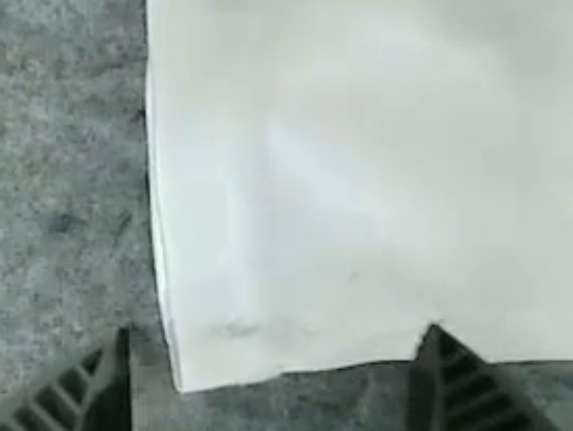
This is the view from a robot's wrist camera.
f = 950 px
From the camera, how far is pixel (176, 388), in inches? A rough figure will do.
It's about 7 inches away.
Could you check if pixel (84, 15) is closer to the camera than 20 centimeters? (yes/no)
yes
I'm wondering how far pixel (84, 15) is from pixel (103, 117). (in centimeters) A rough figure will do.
Estimated: 2 centimeters.
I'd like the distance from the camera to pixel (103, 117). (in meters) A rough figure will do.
0.16 meters.
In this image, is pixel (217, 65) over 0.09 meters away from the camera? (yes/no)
yes
